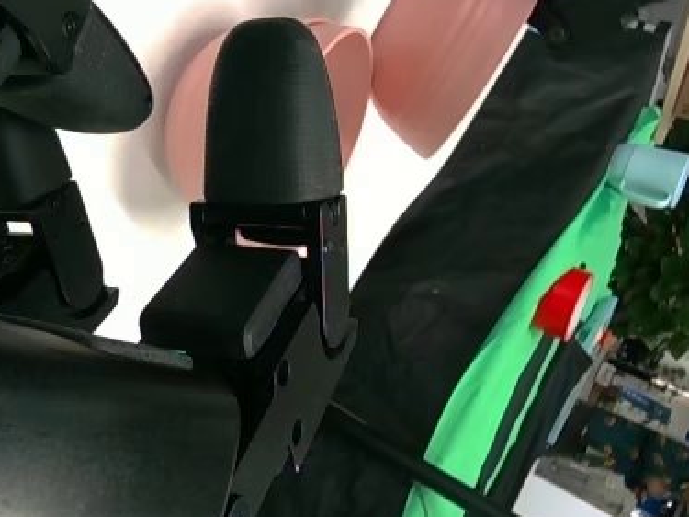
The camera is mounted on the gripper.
**Please tell me the depth of the spot at (564, 126) as seen from the camera. Answer in millimetres. Leave out the unit.**
1032

**What distance separates the spot at (234, 10) from the camera in millimetres? Leave out the unit.**
364

**please estimate depth for the spot at (124, 140)
Answer in millimetres. Leave out the unit.**
328

**What depth does the camera see the spot at (379, 357) at in millimetres? Leave out the unit.**
934

